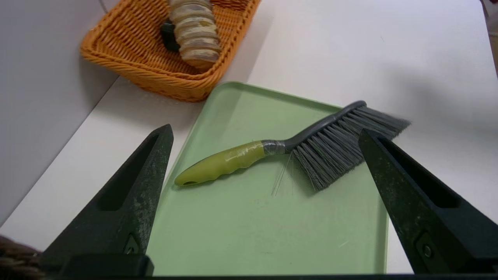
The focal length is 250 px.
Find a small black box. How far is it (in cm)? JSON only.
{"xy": [169, 35], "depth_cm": 38.8}
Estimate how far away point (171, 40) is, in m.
0.396
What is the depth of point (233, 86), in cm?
39.7
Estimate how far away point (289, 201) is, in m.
0.311
